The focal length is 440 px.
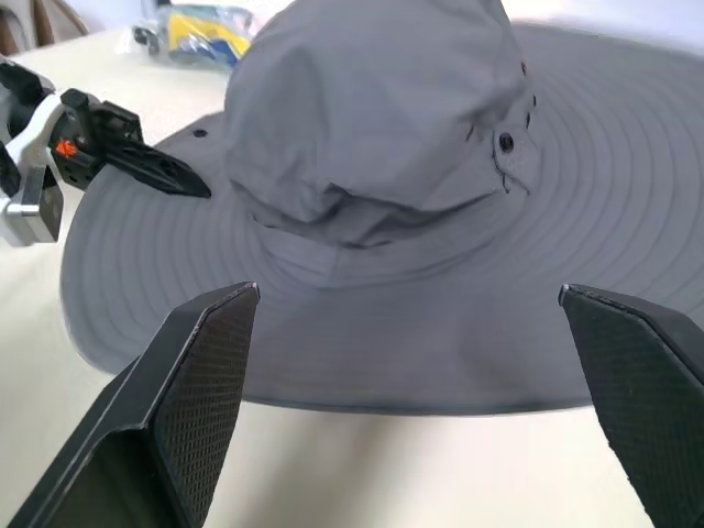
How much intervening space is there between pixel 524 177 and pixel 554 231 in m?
0.03

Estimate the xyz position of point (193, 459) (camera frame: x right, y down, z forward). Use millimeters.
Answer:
(-24, 30, 66)

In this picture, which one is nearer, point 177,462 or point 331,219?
point 177,462

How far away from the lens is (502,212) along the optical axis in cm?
20.6

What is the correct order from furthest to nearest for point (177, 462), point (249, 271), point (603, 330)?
point (249, 271), point (603, 330), point (177, 462)

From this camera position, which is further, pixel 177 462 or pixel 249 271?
pixel 249 271

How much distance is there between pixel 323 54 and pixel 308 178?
5.2 centimetres

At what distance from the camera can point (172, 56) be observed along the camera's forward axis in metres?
0.56

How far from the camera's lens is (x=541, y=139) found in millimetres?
233

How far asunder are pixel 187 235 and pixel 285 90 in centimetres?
11.9

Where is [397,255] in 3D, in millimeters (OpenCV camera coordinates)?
(25, -4, 214)

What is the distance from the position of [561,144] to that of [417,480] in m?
0.19

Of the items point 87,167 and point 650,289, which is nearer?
point 650,289

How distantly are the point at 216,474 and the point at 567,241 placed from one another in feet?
0.59

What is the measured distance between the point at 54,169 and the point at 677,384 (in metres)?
0.33

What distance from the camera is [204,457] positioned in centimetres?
7.0

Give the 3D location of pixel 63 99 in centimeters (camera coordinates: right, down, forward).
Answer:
(-17.4, -10.1, 26.4)

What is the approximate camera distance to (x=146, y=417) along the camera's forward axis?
0.06 m

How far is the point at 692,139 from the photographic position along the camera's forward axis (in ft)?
0.76

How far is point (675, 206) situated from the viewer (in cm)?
20.4

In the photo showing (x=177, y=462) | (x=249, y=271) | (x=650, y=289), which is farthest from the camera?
(x=249, y=271)

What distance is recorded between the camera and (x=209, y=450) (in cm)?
7.3

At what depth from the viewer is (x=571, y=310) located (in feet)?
0.32
